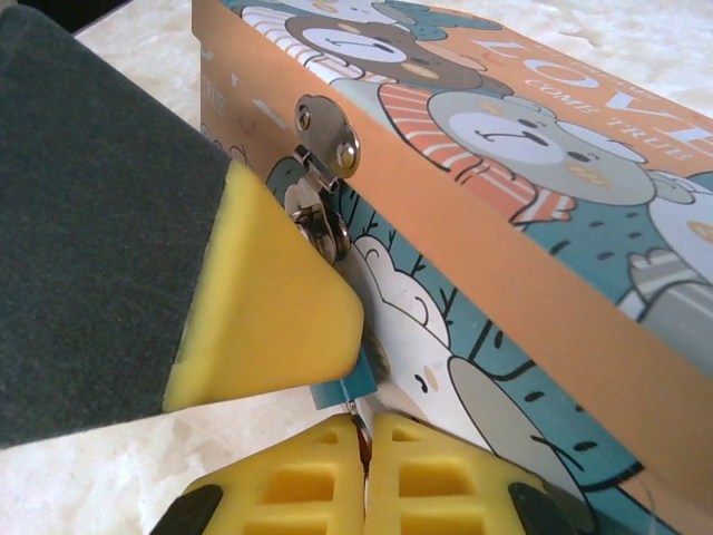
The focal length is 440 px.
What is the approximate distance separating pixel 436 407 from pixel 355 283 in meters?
0.03

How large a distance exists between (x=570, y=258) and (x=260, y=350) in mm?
42

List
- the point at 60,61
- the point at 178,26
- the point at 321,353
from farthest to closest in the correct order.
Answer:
1. the point at 178,26
2. the point at 321,353
3. the point at 60,61

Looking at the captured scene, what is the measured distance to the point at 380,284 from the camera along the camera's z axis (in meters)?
0.09

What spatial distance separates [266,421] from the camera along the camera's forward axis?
0.17 metres

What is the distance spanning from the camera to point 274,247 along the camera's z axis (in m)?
0.06

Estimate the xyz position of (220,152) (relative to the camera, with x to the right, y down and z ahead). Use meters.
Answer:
(-0.019, -0.017, 0.061)

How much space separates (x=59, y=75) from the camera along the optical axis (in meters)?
0.05

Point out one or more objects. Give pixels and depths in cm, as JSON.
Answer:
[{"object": "key", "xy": [358, 445], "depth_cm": 7.6}, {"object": "padlock", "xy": [342, 386], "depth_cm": 8.6}]

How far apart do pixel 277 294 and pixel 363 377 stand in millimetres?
31

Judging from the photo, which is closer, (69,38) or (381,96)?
(69,38)

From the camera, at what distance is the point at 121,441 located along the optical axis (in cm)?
18.2

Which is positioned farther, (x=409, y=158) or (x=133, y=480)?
(x=133, y=480)

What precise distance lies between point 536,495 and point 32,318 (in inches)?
2.65

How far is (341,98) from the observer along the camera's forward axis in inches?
2.98

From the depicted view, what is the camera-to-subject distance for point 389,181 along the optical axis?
0.07 meters

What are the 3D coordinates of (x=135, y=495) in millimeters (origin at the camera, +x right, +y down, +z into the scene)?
(-86, 87, 168)

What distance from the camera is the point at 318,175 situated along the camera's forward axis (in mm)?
94
